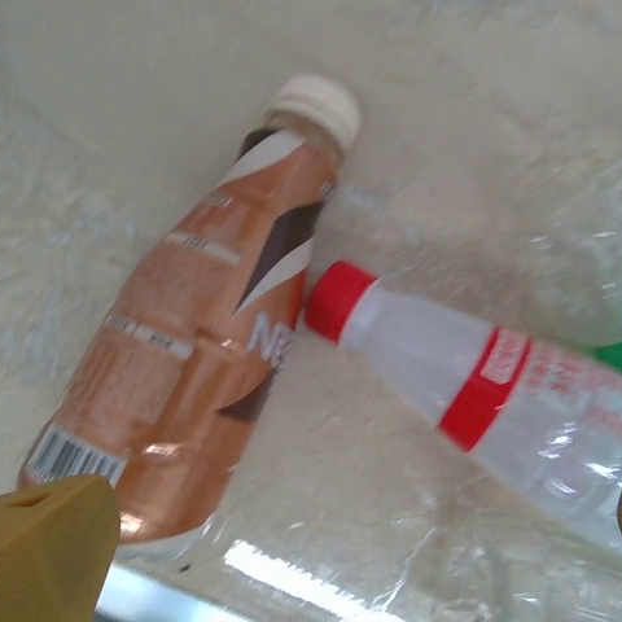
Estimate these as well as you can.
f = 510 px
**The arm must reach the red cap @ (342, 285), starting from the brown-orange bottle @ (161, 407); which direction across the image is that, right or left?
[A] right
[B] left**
A

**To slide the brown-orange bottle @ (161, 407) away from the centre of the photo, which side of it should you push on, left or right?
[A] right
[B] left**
A

